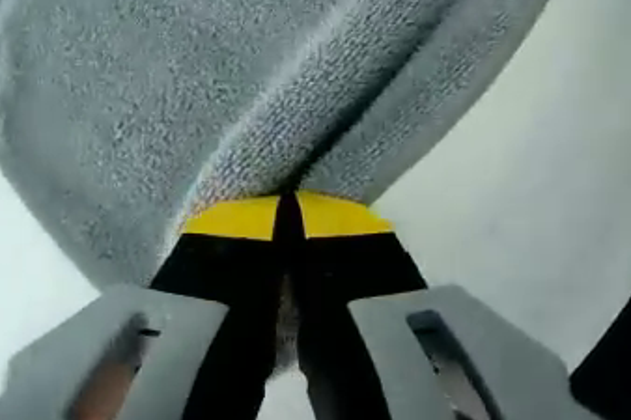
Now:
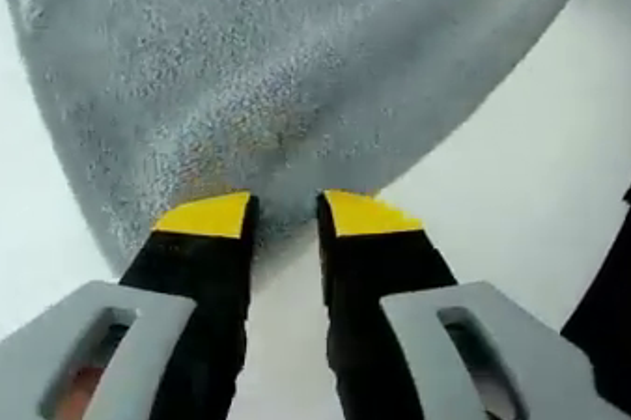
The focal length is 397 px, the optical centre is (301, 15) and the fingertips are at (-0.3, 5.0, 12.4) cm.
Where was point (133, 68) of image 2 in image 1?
[123, 162]
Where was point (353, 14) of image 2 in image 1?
[347, 9]
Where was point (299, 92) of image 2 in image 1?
[296, 134]
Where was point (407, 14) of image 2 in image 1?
out of view
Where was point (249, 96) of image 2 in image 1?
[237, 157]
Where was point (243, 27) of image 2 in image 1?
[227, 72]
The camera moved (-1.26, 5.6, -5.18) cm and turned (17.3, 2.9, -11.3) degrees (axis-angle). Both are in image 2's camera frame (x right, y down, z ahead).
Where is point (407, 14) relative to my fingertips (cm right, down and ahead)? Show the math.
In image 1: out of view, so can't triangulate
Estimated depth ≈ 17.8 cm
Right of the camera ≈ 4.9 cm
Down from the camera ≈ -0.1 cm
From the fingertips = (right, down, depth) - fingertips = (4.9, -0.1, 17.8) - (-0.3, 5.0, 12.4) = (5.2, -5.1, 5.4) cm
Between the fingers? no
